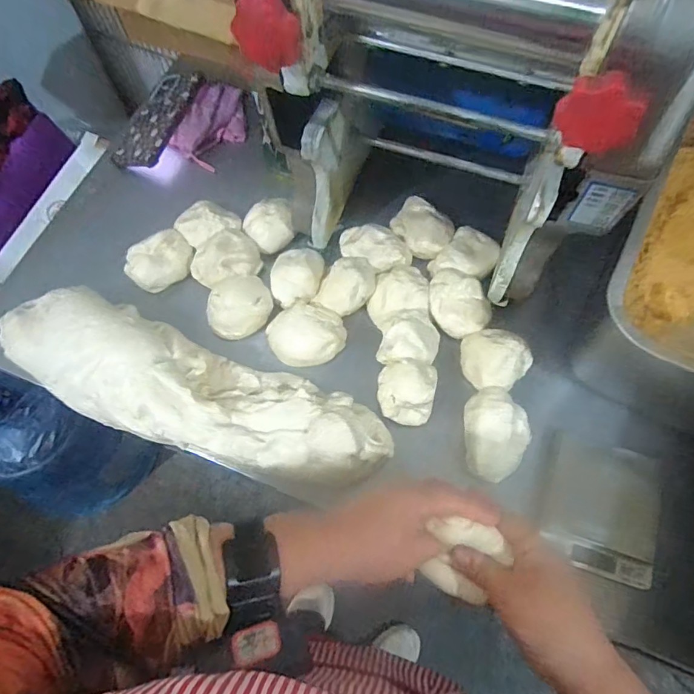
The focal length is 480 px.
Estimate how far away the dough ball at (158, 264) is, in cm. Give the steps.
Edge pixels: (129, 278), (189, 245)
Real size ≈ 8.4 cm
Size in pixels = √((189 - 129)² + (278 - 245)²) = 68 px
Distance = focal length × real size / size in pixels = 480 × 8.4 / 68 = 59.3 cm
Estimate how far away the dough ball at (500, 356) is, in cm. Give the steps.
Edge pixels: (460, 359), (533, 359)
Real size ≈ 7.8 cm
Size in pixels = 533 - 460 = 73 px
Distance = focal length × real size / size in pixels = 480 × 7.8 / 73 = 51.3 cm
